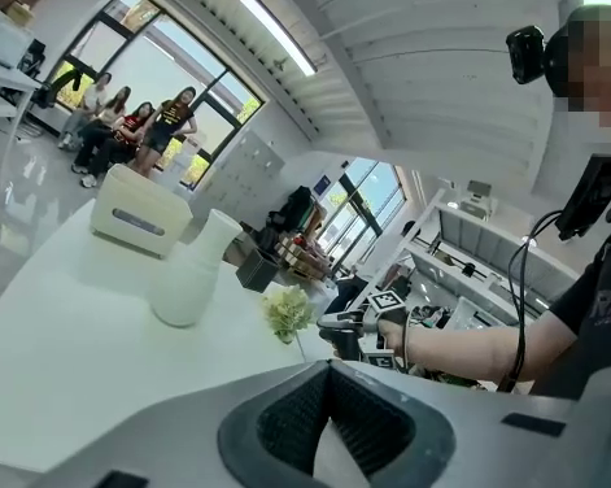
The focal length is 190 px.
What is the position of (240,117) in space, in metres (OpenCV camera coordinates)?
(-1.243, -2.396, 3.368)

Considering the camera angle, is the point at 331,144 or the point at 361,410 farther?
the point at 331,144

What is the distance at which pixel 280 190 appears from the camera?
3.789 meters

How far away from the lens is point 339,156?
4279 mm

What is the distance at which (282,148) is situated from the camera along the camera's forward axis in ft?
12.209

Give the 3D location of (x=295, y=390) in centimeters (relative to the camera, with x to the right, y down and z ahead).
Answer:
(-0.6, 6.1, 7.0)

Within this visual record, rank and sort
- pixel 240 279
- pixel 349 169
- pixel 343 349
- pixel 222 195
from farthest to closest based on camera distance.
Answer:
pixel 349 169, pixel 222 195, pixel 240 279, pixel 343 349

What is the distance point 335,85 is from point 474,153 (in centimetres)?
200.5

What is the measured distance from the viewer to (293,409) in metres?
0.066

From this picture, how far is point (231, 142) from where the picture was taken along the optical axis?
340.9cm

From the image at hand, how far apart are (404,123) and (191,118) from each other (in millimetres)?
2809

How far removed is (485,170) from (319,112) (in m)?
2.847

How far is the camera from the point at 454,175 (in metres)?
1.897

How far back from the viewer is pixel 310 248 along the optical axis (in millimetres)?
3863

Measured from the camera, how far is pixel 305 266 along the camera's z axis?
3.617 metres

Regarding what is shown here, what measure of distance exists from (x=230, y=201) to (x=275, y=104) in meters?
2.014

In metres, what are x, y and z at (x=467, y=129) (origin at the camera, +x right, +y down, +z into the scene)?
(1.610, -1.237, 1.493)

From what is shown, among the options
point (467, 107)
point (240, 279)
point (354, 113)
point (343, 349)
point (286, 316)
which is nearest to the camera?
point (343, 349)

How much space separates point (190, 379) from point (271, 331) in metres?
0.283

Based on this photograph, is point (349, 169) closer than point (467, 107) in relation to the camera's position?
No

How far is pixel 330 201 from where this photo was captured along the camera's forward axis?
4514 millimetres

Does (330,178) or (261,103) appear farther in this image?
(330,178)

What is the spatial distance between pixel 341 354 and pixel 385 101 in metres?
2.764
